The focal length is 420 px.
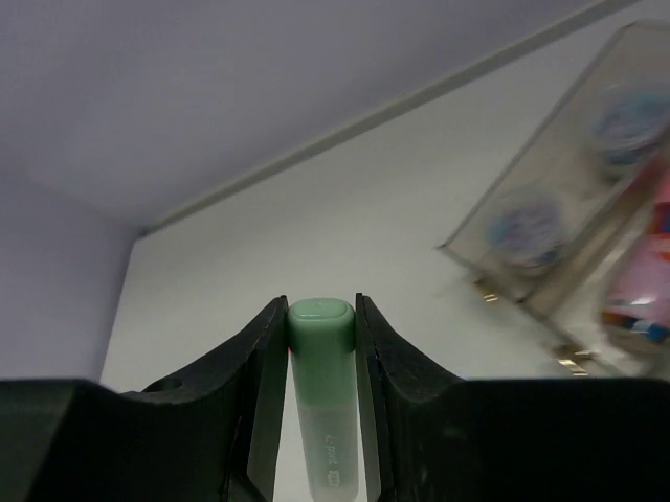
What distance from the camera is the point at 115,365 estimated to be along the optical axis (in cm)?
70.4

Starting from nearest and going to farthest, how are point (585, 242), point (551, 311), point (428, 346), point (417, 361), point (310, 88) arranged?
1. point (417, 361)
2. point (585, 242)
3. point (551, 311)
4. point (428, 346)
5. point (310, 88)

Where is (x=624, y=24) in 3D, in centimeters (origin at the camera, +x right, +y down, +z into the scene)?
(26.3, -21.0, 37.4)

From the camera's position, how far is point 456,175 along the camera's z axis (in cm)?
42.4

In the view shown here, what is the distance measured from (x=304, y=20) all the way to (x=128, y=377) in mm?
589

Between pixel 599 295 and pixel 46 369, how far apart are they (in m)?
0.797

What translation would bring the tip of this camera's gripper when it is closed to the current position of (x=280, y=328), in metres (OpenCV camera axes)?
(-0.011, 0.002, -0.031)

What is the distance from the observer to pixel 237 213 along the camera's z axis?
64.5 cm

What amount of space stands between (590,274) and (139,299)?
696mm

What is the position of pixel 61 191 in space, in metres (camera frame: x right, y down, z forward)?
(-0.504, -0.114, 0.748)

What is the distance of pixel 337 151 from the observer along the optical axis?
55.3 centimetres

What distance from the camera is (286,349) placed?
127 millimetres

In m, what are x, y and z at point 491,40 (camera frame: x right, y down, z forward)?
(0.171, -0.237, 0.455)

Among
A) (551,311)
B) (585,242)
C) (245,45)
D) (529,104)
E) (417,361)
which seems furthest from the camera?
(245,45)

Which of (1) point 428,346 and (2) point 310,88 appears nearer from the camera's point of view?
(1) point 428,346

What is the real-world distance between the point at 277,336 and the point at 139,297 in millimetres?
712

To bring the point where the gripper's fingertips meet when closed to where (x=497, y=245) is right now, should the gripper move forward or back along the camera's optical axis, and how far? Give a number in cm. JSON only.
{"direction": "forward", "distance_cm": 16.0}

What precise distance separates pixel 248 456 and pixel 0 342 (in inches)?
30.52

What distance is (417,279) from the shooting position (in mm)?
408

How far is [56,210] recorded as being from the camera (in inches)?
29.88

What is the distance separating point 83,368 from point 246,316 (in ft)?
1.316

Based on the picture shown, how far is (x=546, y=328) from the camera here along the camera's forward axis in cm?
32.1

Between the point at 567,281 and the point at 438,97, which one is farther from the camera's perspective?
the point at 438,97

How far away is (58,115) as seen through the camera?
0.572m

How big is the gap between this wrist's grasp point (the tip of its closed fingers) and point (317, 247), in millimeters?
361

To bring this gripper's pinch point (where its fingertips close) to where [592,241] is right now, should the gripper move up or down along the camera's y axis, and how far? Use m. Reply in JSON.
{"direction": "up", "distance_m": 0.029}

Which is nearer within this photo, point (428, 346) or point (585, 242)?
point (585, 242)
